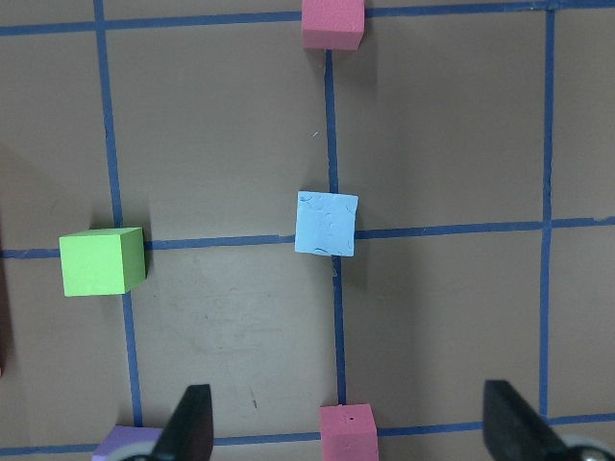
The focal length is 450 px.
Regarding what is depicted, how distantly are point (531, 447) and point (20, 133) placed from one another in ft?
1.797

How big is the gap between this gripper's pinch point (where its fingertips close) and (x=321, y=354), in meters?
0.367

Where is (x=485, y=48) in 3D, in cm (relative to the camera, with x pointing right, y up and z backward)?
(19.0, 19.9, -48.2)

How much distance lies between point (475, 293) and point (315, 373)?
0.206 meters

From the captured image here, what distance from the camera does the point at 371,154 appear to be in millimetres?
493

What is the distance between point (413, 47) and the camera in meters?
0.481

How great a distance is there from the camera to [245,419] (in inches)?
20.63

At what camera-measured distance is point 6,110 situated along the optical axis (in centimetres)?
47.9

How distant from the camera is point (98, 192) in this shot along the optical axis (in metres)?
0.491

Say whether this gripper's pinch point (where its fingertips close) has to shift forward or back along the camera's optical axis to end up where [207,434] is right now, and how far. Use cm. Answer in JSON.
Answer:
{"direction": "back", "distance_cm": 2.0}

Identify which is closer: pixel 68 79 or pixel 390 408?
pixel 68 79

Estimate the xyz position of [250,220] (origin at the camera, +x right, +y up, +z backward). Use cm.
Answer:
(-6.7, 1.3, -49.8)

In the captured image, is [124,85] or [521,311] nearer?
[124,85]

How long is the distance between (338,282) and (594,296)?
298mm

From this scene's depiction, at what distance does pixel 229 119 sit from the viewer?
19.12 inches

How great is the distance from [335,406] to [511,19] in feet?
1.556

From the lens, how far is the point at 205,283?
1.658ft

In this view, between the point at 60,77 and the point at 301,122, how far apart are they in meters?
0.263

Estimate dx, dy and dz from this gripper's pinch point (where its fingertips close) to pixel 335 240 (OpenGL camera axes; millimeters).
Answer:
(13, 49, -281)

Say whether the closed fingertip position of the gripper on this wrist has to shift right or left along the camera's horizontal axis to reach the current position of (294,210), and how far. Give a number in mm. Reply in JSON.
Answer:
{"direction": "left", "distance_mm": 30}

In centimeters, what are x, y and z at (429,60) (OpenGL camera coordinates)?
(12.9, 18.6, -48.3)

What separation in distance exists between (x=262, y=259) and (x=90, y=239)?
17.6cm

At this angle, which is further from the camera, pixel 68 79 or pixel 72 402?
pixel 72 402

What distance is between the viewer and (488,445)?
0.142 meters

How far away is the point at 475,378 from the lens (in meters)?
0.524
